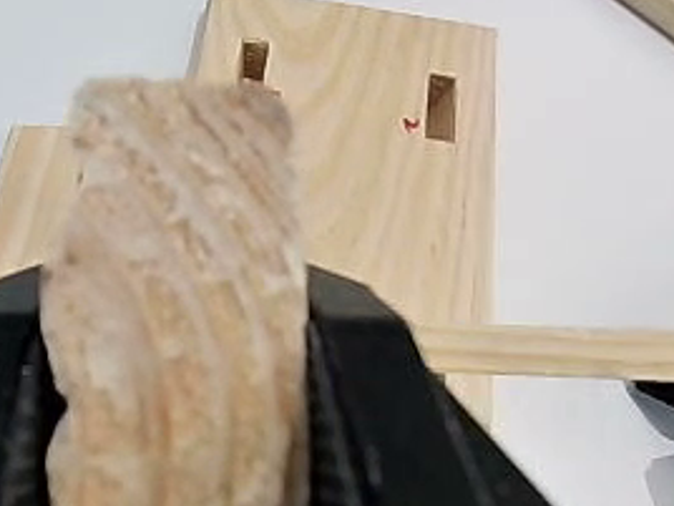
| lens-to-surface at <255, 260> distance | 7.2 cm |
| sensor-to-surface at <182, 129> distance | 8.0 cm |
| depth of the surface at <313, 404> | 7.0 cm |
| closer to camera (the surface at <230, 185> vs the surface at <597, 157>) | the surface at <230, 185> |
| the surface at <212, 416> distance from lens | 6.7 cm |
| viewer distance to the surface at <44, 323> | 6.8 cm |
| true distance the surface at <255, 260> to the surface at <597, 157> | 36.5 cm |
